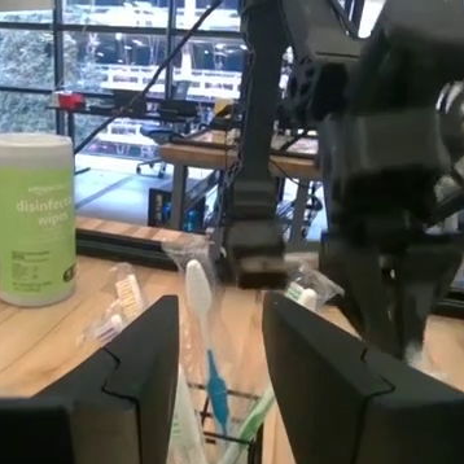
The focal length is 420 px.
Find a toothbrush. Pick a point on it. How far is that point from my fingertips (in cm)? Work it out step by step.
Where the fingertips would meet: at (225, 310), depth ~ 11.0 cm
Toothbrush: at (200, 293), depth ~ 24.0 cm
Forward = object depth - fingertip depth = 24.0 - 11.0 = 13.0 cm
Right of the fingertips ~ -0.2 cm
Down from the fingertips ~ 1.3 cm
Distance = sqrt(forward**2 + right**2 + down**2) = sqrt(13.0**2 + (-0.2)**2 + 1.3**2) = 13.1 cm
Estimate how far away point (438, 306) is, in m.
0.61
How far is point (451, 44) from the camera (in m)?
0.21
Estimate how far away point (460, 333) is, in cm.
56.6
